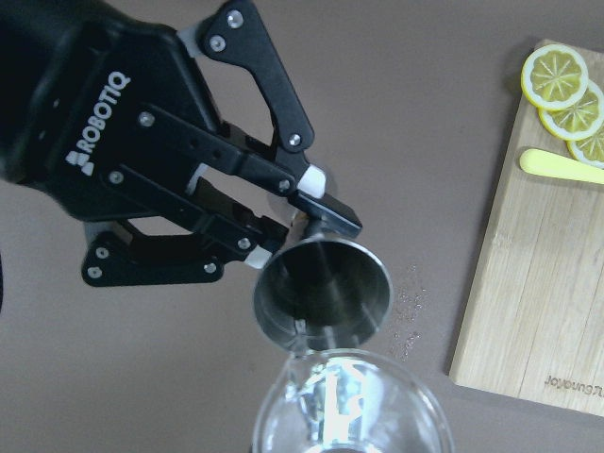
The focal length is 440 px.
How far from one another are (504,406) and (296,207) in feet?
1.197

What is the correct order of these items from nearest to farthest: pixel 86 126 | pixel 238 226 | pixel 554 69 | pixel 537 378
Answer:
pixel 86 126
pixel 238 226
pixel 554 69
pixel 537 378

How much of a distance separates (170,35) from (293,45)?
26.7 centimetres

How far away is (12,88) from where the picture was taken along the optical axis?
0.144m

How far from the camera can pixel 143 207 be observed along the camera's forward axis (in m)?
0.182

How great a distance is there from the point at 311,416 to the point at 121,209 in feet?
0.489

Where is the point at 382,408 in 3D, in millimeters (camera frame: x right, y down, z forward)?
(44, 100, 239)

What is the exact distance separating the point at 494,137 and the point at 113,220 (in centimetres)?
35.6

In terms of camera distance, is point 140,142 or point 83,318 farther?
point 83,318

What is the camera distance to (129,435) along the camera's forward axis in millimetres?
431

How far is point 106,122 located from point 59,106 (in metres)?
0.017

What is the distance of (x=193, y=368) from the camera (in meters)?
0.427

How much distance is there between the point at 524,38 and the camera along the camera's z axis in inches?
16.02

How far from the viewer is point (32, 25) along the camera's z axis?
14.1 cm

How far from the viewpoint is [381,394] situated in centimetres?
24.3

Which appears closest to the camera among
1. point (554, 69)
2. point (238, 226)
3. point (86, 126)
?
point (86, 126)

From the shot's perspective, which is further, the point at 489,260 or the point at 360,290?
the point at 489,260

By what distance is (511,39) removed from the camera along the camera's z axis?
1.335 feet

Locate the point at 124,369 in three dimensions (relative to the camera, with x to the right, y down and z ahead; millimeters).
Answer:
(-175, 141, 426)

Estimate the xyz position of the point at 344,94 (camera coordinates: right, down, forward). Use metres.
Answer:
(0.039, -0.122, 0.409)

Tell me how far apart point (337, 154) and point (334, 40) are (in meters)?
0.105

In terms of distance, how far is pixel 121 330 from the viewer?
16.64 inches
